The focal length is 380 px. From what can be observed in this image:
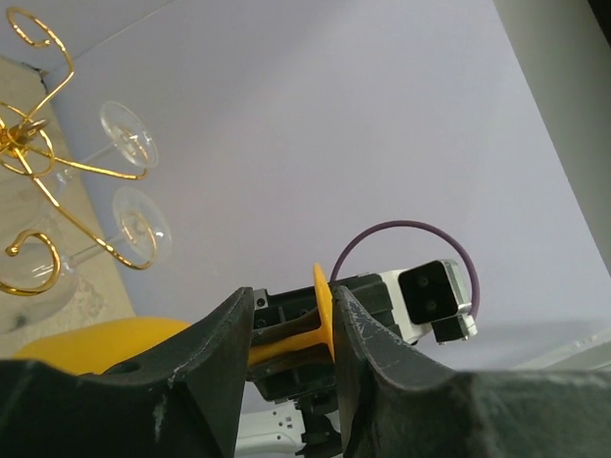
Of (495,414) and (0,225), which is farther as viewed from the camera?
(0,225)

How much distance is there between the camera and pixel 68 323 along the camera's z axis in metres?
0.629

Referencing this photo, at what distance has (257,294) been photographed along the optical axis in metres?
0.279

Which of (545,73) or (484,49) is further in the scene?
(545,73)

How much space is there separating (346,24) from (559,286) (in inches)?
27.29

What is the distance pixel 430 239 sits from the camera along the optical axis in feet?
2.579

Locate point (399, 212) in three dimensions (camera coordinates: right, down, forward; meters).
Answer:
(0.196, -0.035, 0.790)

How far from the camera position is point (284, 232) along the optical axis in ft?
2.687

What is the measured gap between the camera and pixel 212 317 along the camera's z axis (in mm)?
108

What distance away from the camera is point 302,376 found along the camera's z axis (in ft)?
0.807

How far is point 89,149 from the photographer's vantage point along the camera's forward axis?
85.9 cm

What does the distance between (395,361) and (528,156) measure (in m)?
0.818

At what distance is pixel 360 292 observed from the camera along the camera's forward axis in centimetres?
26.0

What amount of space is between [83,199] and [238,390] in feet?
2.682

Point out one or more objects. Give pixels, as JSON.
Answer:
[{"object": "rack", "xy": [35, 154]}]

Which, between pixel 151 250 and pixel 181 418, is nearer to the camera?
pixel 181 418

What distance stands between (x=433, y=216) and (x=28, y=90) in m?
0.870

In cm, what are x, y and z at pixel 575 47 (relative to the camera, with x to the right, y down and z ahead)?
(129.0, -86.8, 177.9)
